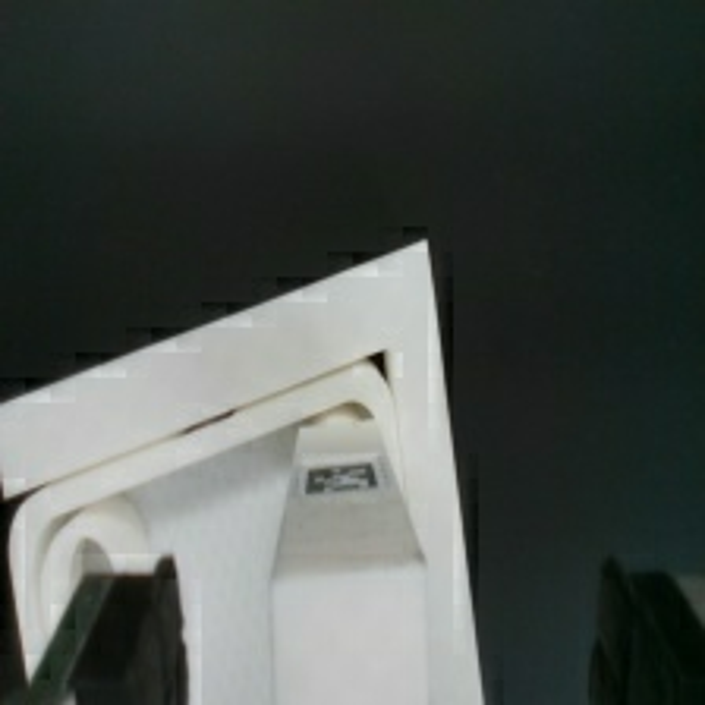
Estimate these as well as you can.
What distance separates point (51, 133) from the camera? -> 21.2 centimeters
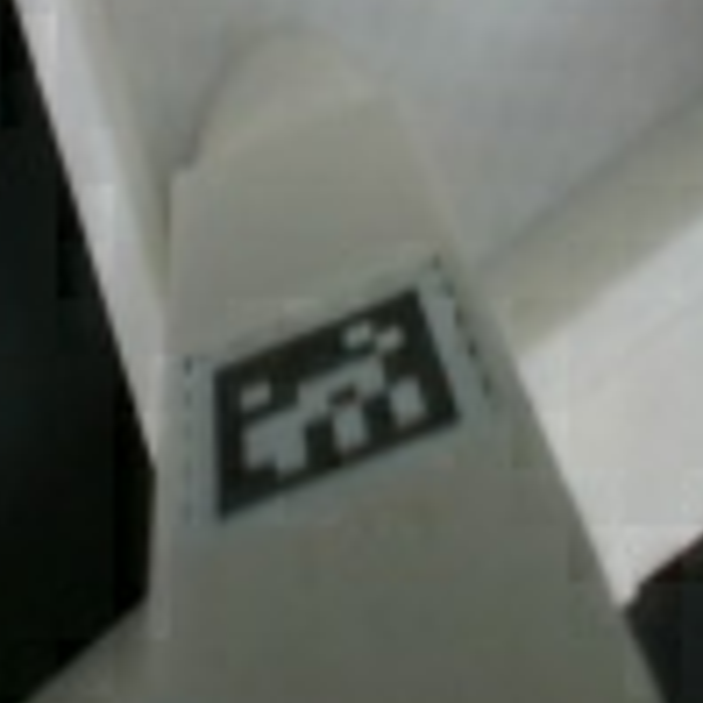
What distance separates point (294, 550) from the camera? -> 8.9 centimeters
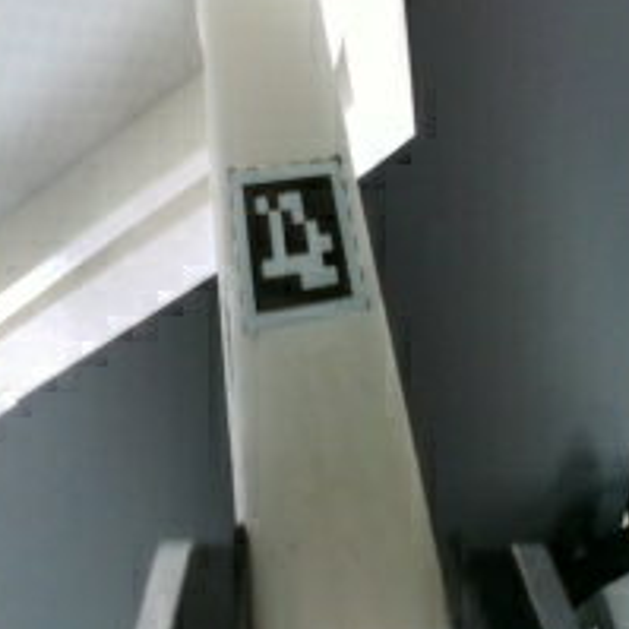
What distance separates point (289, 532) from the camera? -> 7.7 centimeters
